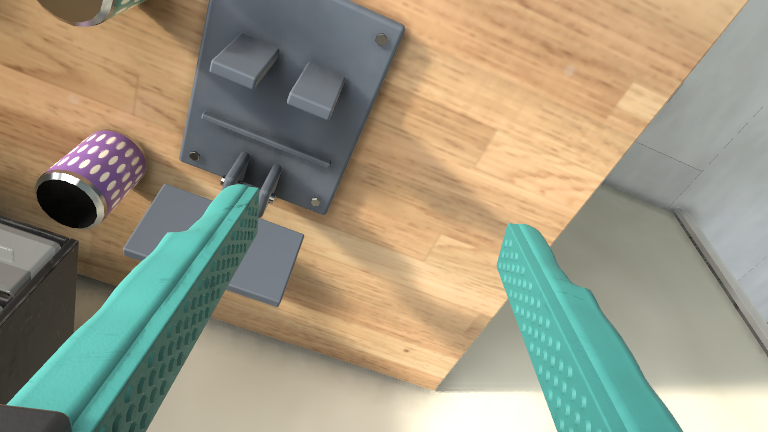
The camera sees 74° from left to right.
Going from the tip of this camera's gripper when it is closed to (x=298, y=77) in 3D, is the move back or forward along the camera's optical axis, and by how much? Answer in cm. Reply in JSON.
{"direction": "forward", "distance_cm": 25.5}

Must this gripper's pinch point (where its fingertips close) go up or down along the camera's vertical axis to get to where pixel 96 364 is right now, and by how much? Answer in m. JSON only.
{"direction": "down", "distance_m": 0.020}

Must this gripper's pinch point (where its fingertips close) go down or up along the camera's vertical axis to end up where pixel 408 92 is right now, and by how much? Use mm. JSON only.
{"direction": "up", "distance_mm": 110}

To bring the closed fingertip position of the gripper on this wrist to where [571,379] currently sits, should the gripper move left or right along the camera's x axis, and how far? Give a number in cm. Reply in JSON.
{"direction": "right", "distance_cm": 4.0}

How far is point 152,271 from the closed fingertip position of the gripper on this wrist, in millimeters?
77

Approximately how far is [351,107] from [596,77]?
8.03 inches

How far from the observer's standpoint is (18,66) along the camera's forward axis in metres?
0.451

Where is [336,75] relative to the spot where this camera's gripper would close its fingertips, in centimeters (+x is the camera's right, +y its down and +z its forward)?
(-3.8, -11.8, 24.4)

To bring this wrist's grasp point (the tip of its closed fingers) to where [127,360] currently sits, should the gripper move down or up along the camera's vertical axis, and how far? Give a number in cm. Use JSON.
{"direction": "down", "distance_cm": 2.1}

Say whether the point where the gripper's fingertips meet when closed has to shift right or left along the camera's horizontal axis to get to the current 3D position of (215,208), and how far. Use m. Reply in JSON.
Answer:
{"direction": "left", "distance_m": 0.047}

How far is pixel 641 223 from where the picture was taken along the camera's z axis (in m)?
1.385

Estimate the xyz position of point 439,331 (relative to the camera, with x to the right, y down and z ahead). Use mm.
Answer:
(66, 138, 605)

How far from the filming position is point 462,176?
479 millimetres

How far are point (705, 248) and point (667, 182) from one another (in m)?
0.220

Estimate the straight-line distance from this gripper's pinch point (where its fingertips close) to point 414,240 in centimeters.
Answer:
36.2

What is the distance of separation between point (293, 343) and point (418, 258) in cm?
21.4

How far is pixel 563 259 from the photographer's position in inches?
42.27

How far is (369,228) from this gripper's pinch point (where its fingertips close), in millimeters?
356

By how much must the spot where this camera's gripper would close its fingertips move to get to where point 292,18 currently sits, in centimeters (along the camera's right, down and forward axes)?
(-7.1, -15.8, 22.7)

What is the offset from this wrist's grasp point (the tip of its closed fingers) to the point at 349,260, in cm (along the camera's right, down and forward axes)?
(-3.7, 4.5, 38.4)
